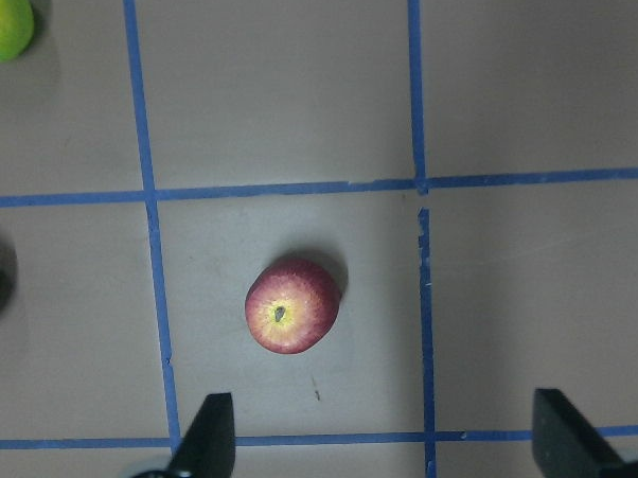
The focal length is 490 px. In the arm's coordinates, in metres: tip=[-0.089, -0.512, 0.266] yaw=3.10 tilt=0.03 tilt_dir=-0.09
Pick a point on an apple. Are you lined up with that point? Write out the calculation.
Apple: pixel (293, 298)
Going straight down, the gripper lands at: (367, 254)
Gap right in the image ≈ -0.060 m
Gap up in the image ≈ -0.025 m
Image right, in the arm's axes = (cos(yaw), sin(yaw)) = (cos(3.10), sin(3.10)) = (-0.999, 0.042)
Image up, in the arm's axes = (-sin(yaw), cos(yaw)) = (-0.042, -0.999)
Move = gap right × image right + gap up × image up = -0.060 × (-0.999, 0.042) + (-0.025) × (-0.042, -0.999) = (0.061, 0.022) m
New position = tip + move = (-0.089, -0.512) + (0.061, 0.022) = (-0.028, -0.490) m
Distance to move = √(0.061² + 0.022²) = 0.065 m
Lined up (within 0.02 m)? 0.065 ≥ 0.02, so no
